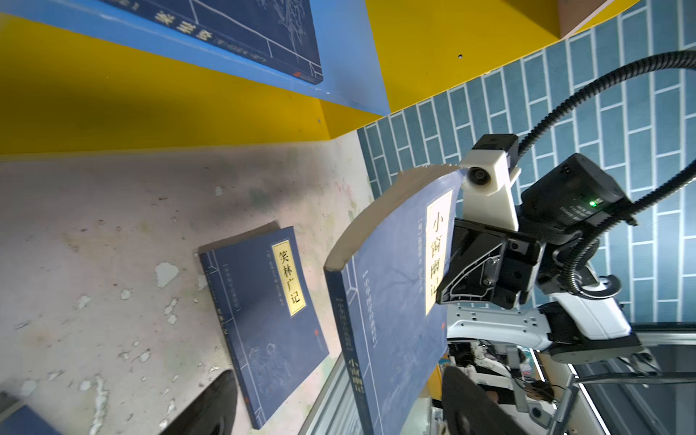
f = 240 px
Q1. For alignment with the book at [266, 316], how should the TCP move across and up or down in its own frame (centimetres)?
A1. 8.3 cm left and 12.1 cm down

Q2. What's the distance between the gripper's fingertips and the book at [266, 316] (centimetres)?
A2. about 21.8 cm

